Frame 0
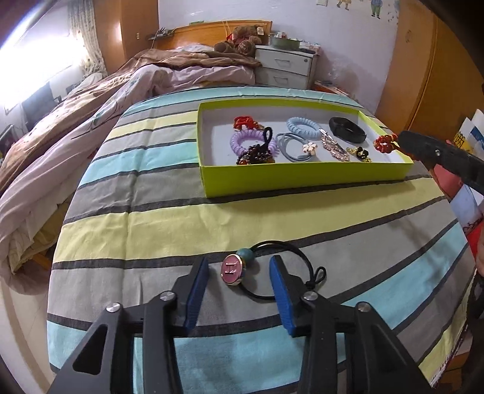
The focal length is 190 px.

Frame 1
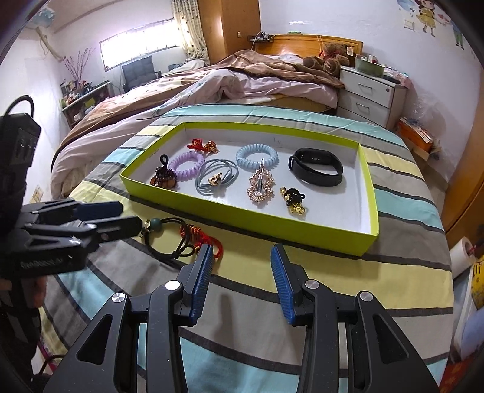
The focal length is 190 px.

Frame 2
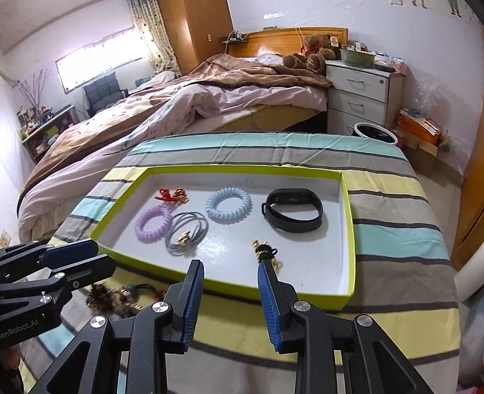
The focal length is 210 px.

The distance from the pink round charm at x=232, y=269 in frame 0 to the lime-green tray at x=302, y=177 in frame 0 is 99 mm.
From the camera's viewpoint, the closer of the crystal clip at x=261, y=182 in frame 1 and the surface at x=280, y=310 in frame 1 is the surface at x=280, y=310 in frame 1.
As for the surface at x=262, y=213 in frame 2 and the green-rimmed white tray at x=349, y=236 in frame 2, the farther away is the surface at x=262, y=213 in frame 2.
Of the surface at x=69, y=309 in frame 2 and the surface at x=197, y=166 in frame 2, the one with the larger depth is the surface at x=197, y=166 in frame 2.
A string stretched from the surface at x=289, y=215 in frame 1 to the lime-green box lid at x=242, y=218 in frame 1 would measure 50 mm.
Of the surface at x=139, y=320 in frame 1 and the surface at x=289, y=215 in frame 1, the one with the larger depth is the surface at x=289, y=215 in frame 1.
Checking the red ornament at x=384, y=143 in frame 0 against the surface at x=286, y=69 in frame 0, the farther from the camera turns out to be the surface at x=286, y=69 in frame 0.
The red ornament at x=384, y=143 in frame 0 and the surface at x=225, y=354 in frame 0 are 194 mm apart.
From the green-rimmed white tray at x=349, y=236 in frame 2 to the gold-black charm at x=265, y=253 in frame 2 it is 77 mm.
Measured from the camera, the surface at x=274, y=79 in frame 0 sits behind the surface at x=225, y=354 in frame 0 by 948 mm.
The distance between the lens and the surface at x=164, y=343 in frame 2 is 59 mm.
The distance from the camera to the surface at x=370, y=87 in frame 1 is 742 mm.
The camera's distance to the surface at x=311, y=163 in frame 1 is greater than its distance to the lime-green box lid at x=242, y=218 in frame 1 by 73 mm.
